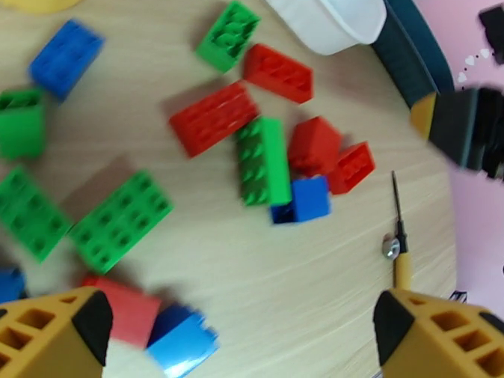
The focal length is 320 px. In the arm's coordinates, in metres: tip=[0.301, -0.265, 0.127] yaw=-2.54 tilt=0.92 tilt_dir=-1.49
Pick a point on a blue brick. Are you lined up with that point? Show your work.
Blue brick: pixel (62, 62)
Where the gripper would land if lowered straight down: (141, 274)
Error right in the image ≈ -0.071 m
Error up in the image ≈ 0.123 m
Image right, in the arm's axes = (cos(yaw), sin(yaw)) = (cos(-2.54), sin(-2.54)) = (-0.824, -0.566)
Image up, in the arm's axes = (-sin(yaw), cos(yaw)) = (0.566, -0.824)
Move = error right × image right + error up × image up = -0.071 × (-0.824, -0.566) + 0.123 × (0.566, -0.824) = (0.128, -0.061) m
New position = tip + move = (0.301, -0.265) + (0.128, -0.061) = (0.429, -0.326) m
Distance to move = √(0.128² + (-0.061)²) = 0.142 m
Lined up (within 0.02 m)? 0.142 ≥ 0.02, so no
